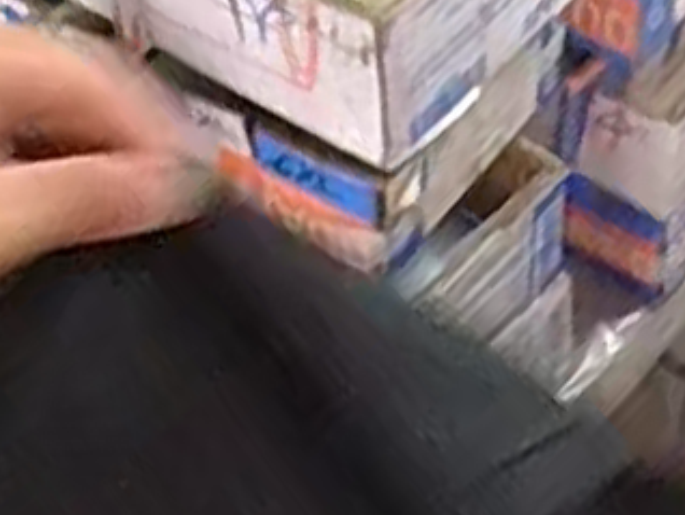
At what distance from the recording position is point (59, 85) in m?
0.39

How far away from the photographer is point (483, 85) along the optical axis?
62.4 cm

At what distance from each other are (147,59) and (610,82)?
10.89 inches

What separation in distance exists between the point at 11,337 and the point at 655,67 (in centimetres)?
52.3

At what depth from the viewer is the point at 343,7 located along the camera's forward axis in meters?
0.55

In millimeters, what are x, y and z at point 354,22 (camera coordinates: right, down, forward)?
(4, -86, 542)

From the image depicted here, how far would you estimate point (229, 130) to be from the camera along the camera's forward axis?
63.2cm

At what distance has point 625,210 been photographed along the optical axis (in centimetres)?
82.1

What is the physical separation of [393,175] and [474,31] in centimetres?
6.7

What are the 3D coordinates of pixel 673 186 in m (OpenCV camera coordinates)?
(0.173, -0.037, 0.770)

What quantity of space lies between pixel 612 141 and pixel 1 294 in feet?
1.47

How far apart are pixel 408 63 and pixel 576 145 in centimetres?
22.8

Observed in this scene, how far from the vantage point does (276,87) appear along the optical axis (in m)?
0.61

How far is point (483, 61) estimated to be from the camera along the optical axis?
2.019 ft

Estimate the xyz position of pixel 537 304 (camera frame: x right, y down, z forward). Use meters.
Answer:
(0.100, 0.024, 0.761)

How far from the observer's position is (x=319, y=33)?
1.842ft

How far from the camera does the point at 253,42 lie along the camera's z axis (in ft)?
1.94
